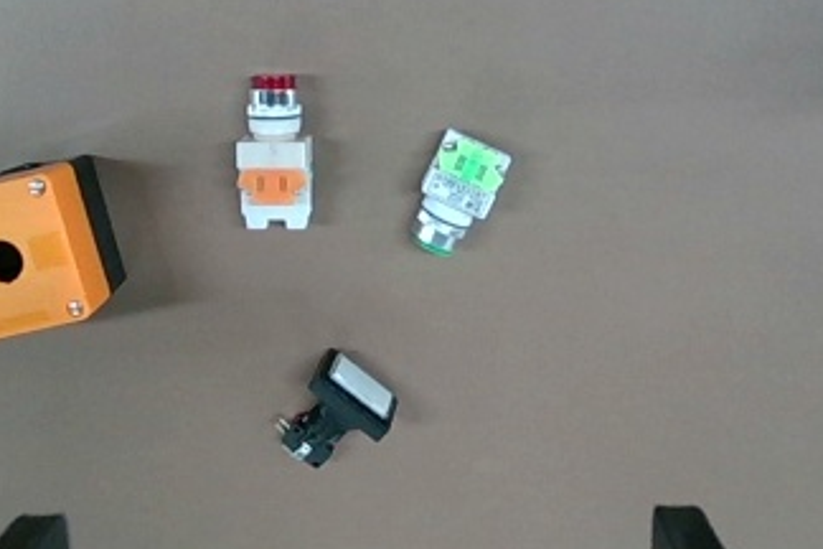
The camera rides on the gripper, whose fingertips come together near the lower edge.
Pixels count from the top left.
Operator: What is the Euclidean distance from the gripper fingertips to the orange box at x=24, y=252?
Robot: 14.9 inches
